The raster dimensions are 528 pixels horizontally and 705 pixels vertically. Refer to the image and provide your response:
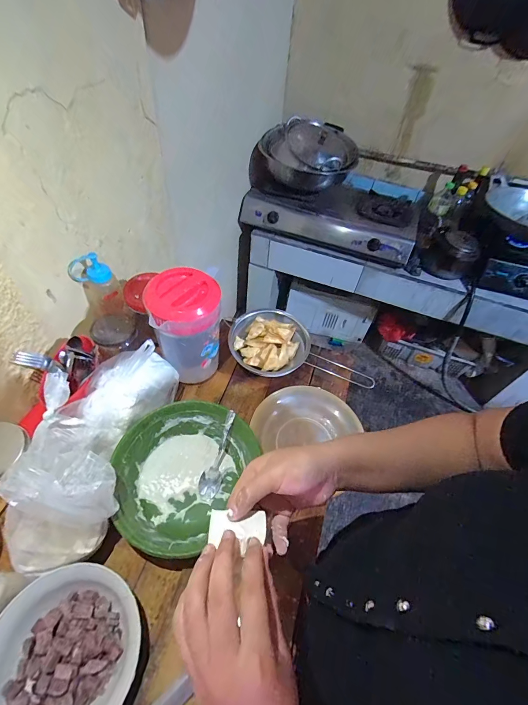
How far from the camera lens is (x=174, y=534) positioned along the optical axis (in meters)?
0.526

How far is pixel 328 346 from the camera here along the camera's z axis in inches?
72.94

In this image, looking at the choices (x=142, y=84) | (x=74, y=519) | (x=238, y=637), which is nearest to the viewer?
(x=238, y=637)

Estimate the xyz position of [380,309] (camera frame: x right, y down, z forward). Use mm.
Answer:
(603, -224, 1675)

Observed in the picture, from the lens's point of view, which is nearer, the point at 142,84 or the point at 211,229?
the point at 142,84

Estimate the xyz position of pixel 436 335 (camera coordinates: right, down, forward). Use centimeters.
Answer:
(90.2, -9.1, 168.9)

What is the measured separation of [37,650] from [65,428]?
0.277 m

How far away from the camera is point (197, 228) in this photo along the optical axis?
61.22 inches

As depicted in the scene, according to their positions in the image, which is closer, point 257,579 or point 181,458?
point 257,579

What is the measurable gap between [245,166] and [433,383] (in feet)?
4.763

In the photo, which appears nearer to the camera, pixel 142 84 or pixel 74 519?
pixel 74 519

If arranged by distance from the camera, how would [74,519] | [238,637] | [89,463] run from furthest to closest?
[89,463] → [74,519] → [238,637]

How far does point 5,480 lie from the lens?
1.301 ft

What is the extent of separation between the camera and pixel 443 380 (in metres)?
1.785

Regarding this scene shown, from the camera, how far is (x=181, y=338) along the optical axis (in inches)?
22.25

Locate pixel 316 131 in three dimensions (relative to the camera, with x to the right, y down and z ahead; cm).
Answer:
(22.4, -93.9, 138.0)

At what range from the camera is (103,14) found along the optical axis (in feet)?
1.899

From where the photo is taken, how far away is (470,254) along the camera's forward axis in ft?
4.158

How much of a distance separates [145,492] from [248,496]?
1.122 ft

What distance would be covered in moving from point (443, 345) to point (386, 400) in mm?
435

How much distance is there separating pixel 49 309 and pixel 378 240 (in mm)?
1172

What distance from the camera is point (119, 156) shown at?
2.226 ft

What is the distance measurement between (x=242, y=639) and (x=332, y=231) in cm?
136.2
